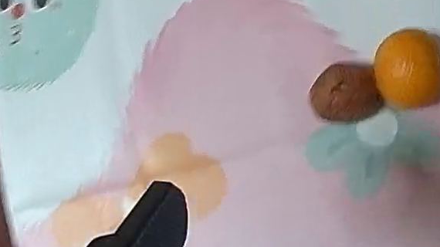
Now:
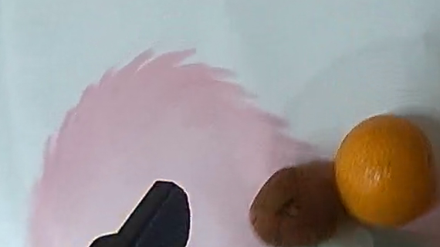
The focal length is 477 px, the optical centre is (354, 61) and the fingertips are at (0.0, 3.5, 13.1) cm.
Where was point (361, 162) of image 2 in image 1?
[393, 56]
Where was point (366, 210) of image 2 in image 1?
[393, 96]
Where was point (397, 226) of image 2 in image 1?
[415, 110]
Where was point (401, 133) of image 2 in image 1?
[420, 42]
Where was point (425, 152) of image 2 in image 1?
[437, 57]
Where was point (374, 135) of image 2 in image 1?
[401, 42]
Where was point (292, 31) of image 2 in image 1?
out of view
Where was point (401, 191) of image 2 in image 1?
[419, 79]
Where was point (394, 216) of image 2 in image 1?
[413, 102]
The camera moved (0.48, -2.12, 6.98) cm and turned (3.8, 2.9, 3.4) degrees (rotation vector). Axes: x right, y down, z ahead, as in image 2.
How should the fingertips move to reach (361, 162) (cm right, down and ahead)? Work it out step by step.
In image 1: (393, 56)
Lens distortion: small
Corrected for the turn = (393, 56) rotated by (-3.8, -2.9, -3.4) degrees = (369, 86)
Disparity in y = 86 − 162 = -76 px
Pixels from centre = 86 − 61 = 25 px
Depth = (focal length × move down − pixels from centre × move ahead) ÷ disparity = (477 × (-2.12) − 25 × 6.98) ÷ (-76) = (-1011.24 − 174.5) ÷ (-76) = -1185.74 ÷ (-76) = 15.6 cm
Right of the camera = (x − centre x) × depth ÷ focal length = (361 − 354) × 15.6 ÷ 477 = 0.2 cm
Down from the camera = (y − centre y) × depth ÷ focal length = (162 − 61) × 15.6 ÷ 477 = 3.3 cm
From the fingertips = (right, down, depth) − fingertips = (0.2, 3.3, 15.6) − (0.0, 3.5, 13.1) = (0.2, -0.2, 2.5) cm
Would the fingertips close on that exact spot? no
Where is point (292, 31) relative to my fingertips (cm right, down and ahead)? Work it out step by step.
In image 1: out of view, so can't triangulate
Depth by eye ≈ 20.4 cm
Right of the camera = (x − centre x) × depth ÷ focal length = (292 − 354) × 20.4 ÷ 477 = -2.7 cm
Down from the camera = (y − centre y) × depth ÷ focal length = (31 − 61) × 20.4 ÷ 477 = -1.3 cm
From the fingertips = (right, down, depth) − fingertips = (-2.7, -1.3, 20.4) − (0.0, 3.5, 13.1) = (-2.7, -4.8, 7.3) cm
Would the fingertips close on that exact spot? no
